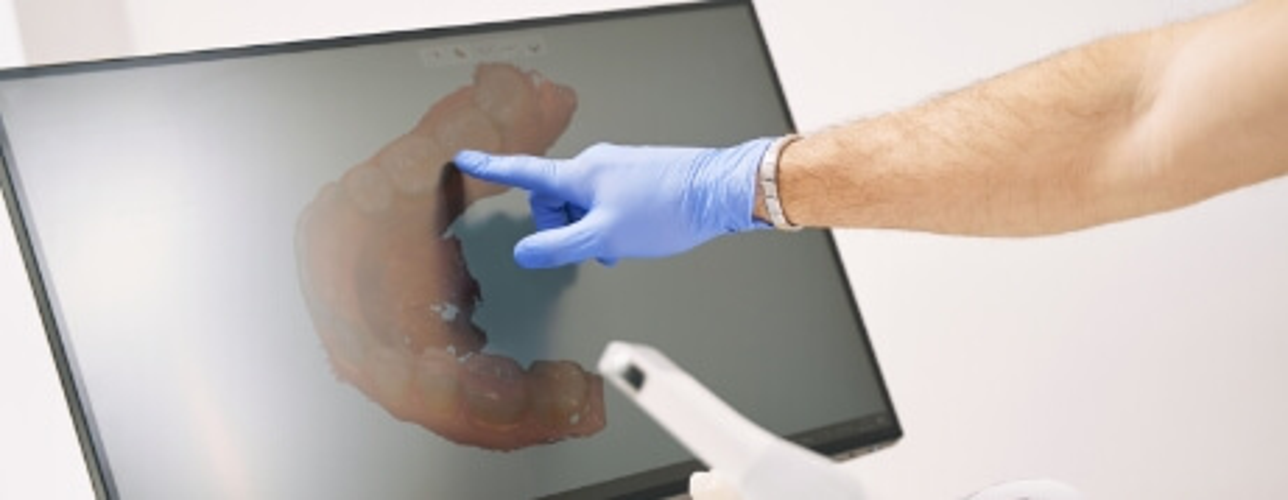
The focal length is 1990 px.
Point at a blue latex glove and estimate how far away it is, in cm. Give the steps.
Pixel: (627, 199)
Opposite edges: (465, 171), (752, 194)
Span in the image = √((752 - 465)² + (194 - 171)²) = 288 px
Actual span ≈ 19.0 cm
Distance from the camera = focal length × actual span / span in the image = 1990 × 19.0 / 288 = 131.3 cm
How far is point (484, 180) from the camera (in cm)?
128.5
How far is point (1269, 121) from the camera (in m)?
1.106
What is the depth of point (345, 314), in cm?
121.8
